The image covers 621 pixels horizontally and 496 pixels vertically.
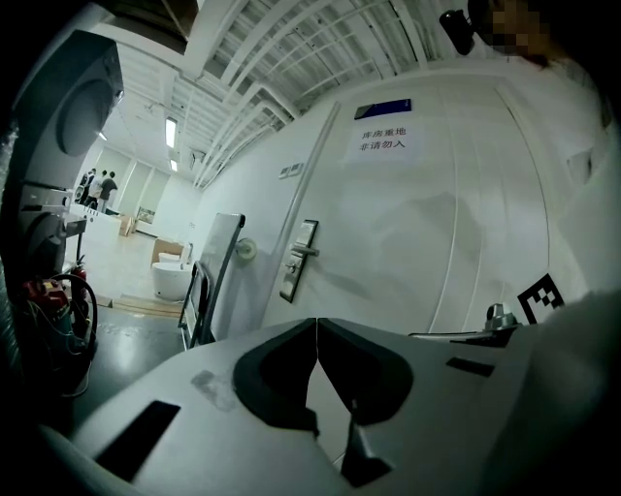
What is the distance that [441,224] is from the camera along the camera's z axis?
0.31 metres

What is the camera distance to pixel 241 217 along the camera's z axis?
0.69m

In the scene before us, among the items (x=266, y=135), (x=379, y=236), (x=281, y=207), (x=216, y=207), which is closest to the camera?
(x=379, y=236)

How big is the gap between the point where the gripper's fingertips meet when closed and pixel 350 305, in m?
0.33

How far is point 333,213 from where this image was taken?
52.6 cm

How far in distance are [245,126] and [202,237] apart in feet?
6.19

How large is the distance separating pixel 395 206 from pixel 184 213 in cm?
613.7

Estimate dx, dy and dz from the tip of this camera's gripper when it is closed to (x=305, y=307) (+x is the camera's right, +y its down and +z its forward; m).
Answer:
(-0.033, 0.163, 0.380)

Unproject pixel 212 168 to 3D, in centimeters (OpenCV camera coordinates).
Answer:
(-240.3, -187.3, 288.0)

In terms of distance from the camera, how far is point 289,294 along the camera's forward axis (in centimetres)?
53.1

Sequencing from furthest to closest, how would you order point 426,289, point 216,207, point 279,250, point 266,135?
point 216,207
point 266,135
point 279,250
point 426,289

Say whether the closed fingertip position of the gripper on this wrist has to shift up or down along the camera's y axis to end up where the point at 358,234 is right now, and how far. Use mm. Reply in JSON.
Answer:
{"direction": "up", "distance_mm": 88}

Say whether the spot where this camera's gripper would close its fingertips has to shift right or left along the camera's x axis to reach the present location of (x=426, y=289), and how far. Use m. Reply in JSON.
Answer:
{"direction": "right", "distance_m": 0.271}

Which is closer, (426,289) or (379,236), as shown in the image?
(426,289)

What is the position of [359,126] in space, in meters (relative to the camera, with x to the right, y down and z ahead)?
(0.224, -0.570, 0.567)

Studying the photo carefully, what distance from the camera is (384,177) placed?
0.44 metres

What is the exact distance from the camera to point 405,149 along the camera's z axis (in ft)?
1.35

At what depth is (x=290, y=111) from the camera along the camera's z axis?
1069 millimetres

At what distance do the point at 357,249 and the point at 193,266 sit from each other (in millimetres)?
1174

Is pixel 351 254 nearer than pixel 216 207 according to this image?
Yes

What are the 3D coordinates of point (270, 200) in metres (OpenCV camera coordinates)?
(-0.275, -0.301, 0.920)

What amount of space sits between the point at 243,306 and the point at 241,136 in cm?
224.7

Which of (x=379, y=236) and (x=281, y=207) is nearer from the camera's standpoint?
(x=379, y=236)

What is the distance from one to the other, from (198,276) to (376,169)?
1.22m

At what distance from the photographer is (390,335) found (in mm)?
66

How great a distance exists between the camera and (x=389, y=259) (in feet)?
1.23

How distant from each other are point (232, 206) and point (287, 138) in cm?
89.8
